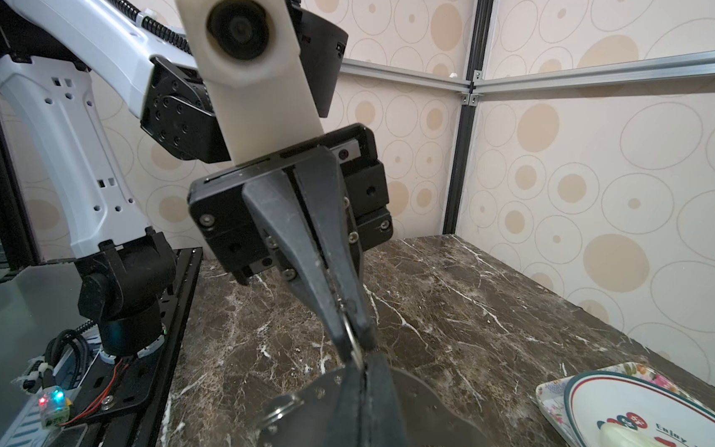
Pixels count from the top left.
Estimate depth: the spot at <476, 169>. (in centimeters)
83.2 centimeters

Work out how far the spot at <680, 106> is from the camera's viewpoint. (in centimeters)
42.8 centimeters

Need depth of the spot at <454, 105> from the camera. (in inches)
32.3 inches

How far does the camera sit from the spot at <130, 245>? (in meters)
0.338 meters

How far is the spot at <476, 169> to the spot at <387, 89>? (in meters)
0.349 meters

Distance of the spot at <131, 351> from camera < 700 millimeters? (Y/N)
Y

